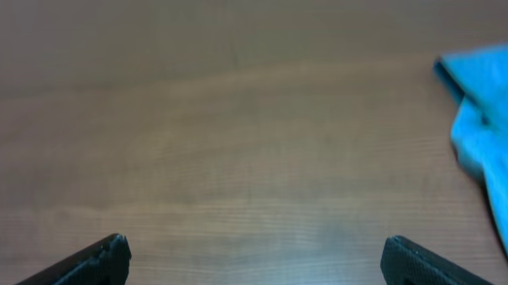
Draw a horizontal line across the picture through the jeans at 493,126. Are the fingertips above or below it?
Below.
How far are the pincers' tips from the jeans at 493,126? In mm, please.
~437 millimetres.
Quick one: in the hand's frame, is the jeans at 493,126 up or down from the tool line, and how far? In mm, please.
Down: 54 millimetres.
